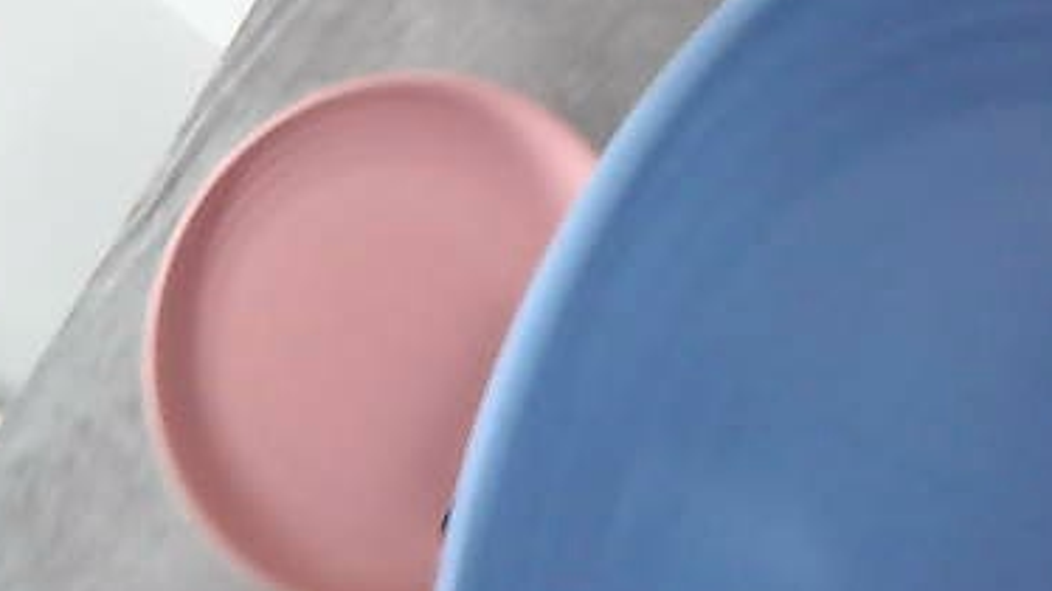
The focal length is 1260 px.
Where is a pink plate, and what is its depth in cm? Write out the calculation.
Position in the image: (344, 268)
Edges: (247, 566), (428, 75)
Apparent span = sqrt((428 - 247)^2 + (566 - 75)^2) = 523 px
Real span ≈ 18.1 cm
Distance from the camera = focal length * real span / apparent span = 1260 * 18.1 / 523 = 43.6 cm
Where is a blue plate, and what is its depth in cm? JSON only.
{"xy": [881, 507], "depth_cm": 17.7}
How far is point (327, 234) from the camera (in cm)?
45.3
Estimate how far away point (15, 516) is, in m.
0.812
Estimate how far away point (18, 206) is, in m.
1.555
